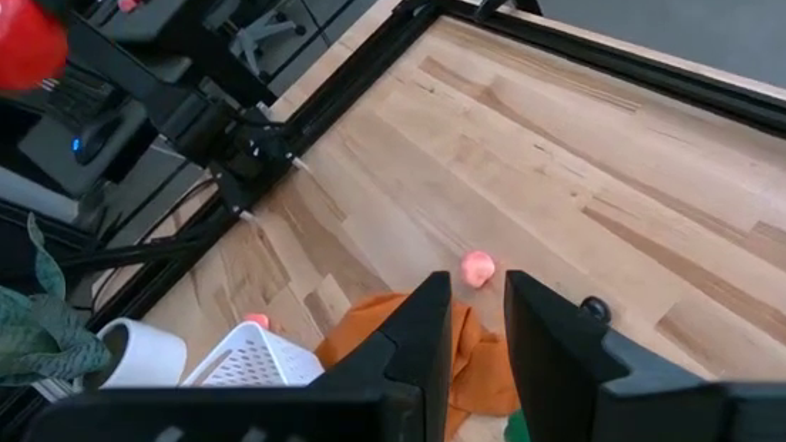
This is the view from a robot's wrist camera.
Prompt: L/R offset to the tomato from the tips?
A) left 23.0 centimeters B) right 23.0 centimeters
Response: A

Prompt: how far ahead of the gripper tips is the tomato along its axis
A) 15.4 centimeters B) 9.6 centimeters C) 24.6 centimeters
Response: A

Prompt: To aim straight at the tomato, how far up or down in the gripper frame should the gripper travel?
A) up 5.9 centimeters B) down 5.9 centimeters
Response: A

